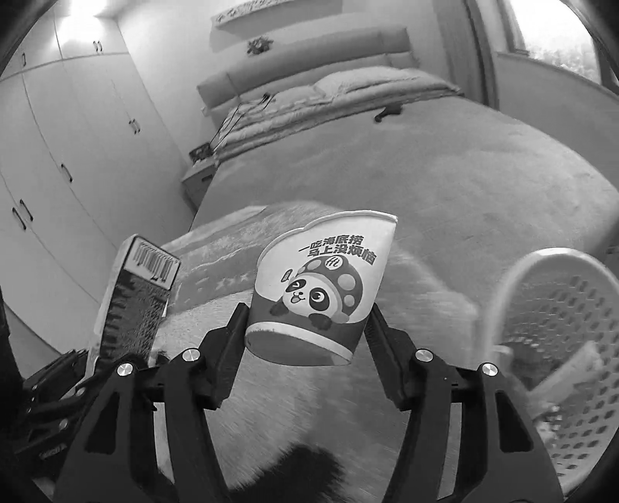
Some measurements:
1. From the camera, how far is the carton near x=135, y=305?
11.3 centimetres
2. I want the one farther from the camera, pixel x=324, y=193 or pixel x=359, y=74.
Pixel x=359, y=74
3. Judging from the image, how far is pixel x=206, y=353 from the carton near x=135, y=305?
7.5 centimetres
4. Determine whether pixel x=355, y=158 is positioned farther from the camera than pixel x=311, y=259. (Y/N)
Y
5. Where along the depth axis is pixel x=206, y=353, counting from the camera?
7.8 centimetres
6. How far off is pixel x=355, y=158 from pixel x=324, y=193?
23.2 centimetres
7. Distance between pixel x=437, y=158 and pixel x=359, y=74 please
105.2 centimetres
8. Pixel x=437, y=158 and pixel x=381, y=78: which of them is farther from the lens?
Pixel x=381, y=78
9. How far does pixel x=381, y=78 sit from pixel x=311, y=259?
166.0 centimetres
